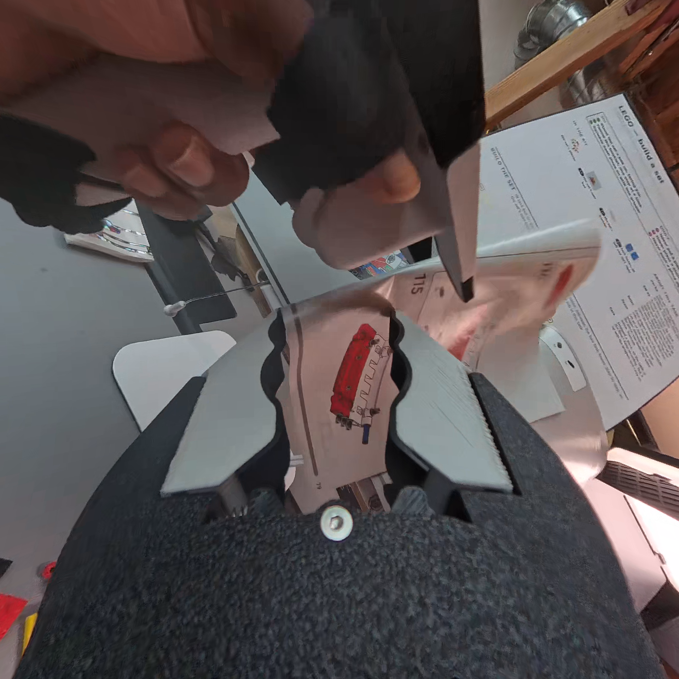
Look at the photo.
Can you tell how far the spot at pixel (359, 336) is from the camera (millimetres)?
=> I'd estimate 143 millimetres.
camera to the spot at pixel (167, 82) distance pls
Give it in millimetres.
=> The depth is 68 millimetres.
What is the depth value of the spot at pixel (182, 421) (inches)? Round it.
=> I'd say 3 inches.
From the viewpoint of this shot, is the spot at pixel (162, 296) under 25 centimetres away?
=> no
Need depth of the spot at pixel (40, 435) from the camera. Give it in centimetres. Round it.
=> It's 19 centimetres away.
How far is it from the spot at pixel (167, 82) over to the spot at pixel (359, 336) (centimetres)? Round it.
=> My estimate is 11 centimetres.
